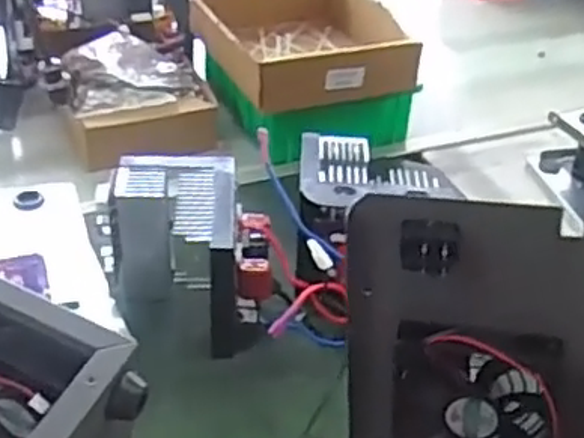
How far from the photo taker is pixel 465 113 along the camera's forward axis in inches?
51.80

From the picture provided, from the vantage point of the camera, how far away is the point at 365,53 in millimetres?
813

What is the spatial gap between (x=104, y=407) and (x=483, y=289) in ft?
0.705

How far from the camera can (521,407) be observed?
19.53 inches

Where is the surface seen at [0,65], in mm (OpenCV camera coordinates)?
(-316, -166, 928)

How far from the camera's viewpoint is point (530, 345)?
48.1 centimetres

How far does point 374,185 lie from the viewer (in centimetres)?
65.3

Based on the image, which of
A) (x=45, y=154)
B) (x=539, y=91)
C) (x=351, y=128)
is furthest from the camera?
(x=539, y=91)

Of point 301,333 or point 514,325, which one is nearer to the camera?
point 514,325

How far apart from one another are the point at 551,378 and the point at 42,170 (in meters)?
0.643

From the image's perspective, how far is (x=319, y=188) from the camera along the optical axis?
640 mm

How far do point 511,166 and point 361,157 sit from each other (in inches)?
9.42

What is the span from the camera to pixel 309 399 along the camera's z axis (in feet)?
1.945

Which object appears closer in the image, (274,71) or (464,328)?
(464,328)

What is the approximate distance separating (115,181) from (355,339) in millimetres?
237

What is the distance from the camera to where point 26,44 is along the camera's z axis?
0.966 m

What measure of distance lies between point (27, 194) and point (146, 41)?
348 millimetres

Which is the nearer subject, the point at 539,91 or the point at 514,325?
the point at 514,325

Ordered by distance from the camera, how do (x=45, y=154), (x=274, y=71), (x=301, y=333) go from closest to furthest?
(x=301, y=333)
(x=274, y=71)
(x=45, y=154)

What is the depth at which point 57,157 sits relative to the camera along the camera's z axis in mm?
956

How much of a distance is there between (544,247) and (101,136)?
0.504 metres

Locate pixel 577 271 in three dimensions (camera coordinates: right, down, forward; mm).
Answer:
(151, 28, 451)

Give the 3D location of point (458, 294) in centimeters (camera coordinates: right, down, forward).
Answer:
(9.4, 4.3, 48.3)
